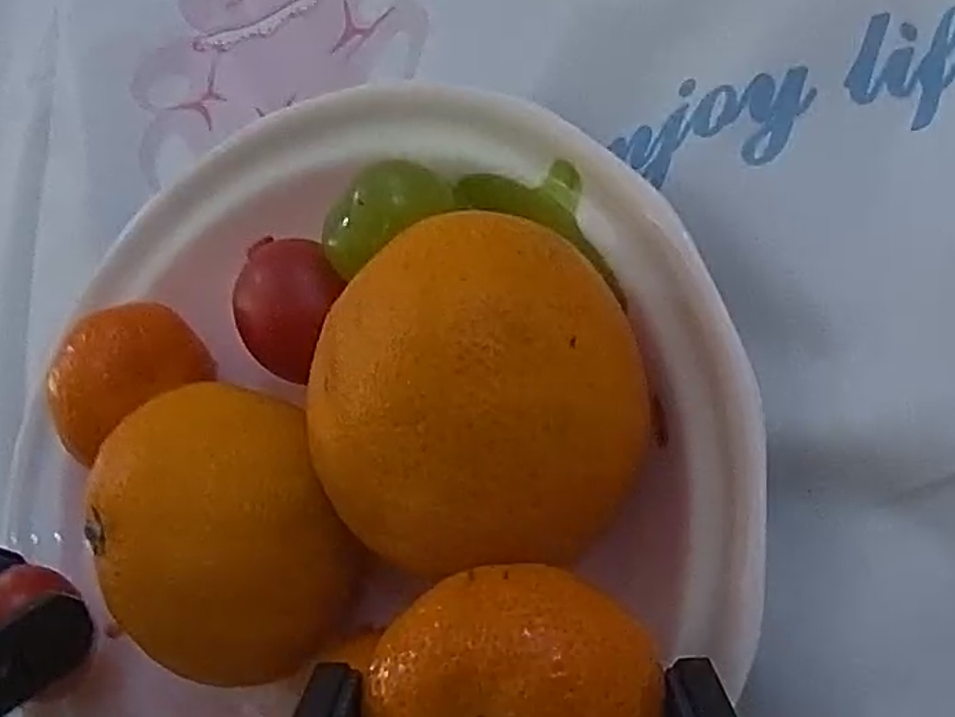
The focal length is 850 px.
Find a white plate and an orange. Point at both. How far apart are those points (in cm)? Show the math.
White plate: at (684, 551), depth ≈ 13.9 cm
Orange: at (478, 395), depth ≈ 12.2 cm
Offset in the image plane ≈ 4.1 cm
Depth offset = 13.9 − 12.2 = 1.7 cm
Straight-line distance = √(offset in the image plane² + depth offset²) = √(4.1² + 1.7²) = 4.4 cm
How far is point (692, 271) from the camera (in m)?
0.136
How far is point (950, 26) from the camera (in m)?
0.130
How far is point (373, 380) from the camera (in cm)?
12.8
